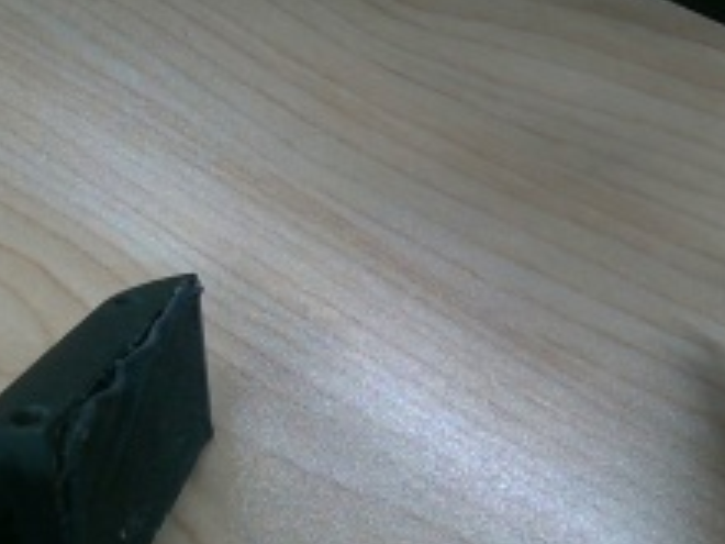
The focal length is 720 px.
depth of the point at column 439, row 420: 102 mm
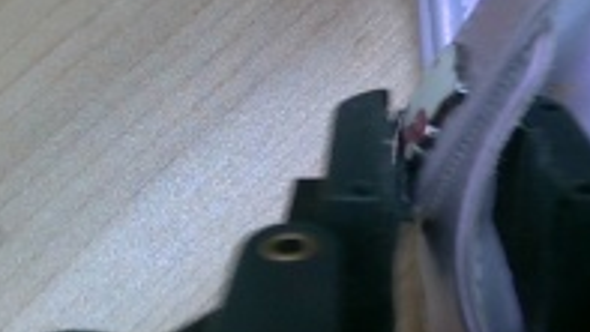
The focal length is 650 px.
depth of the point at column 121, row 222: 142 mm
